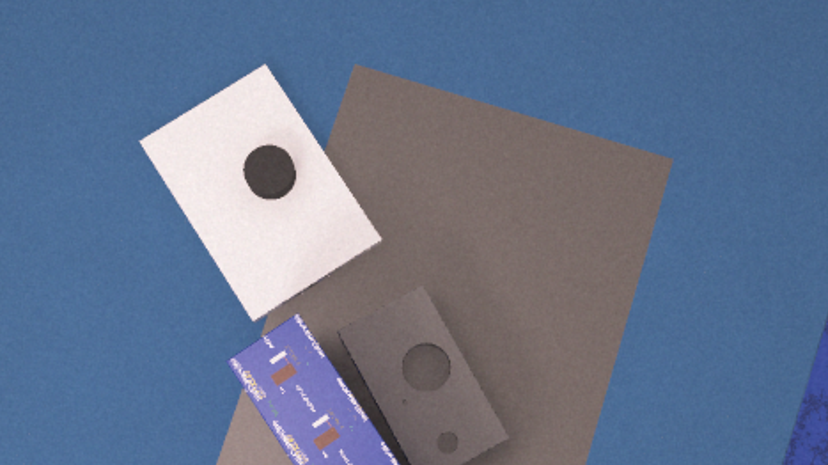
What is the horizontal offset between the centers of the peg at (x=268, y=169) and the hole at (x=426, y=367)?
roughly 8 inches
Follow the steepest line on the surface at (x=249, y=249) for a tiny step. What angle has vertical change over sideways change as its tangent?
roughly 0°
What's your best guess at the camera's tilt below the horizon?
roughly 75°
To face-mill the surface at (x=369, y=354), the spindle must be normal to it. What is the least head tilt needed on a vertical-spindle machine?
roughly 0°
